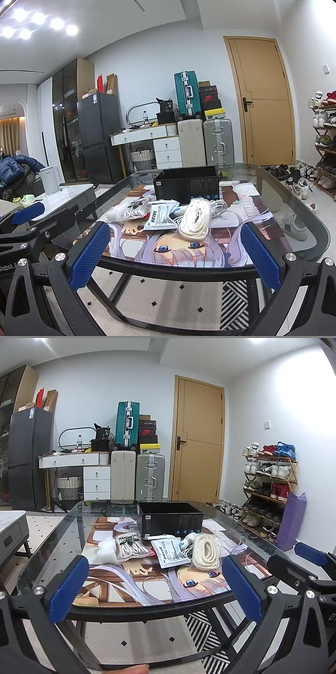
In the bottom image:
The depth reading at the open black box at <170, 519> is 417 millimetres.
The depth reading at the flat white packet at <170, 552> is 325 millimetres.
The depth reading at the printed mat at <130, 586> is 242 millimetres.
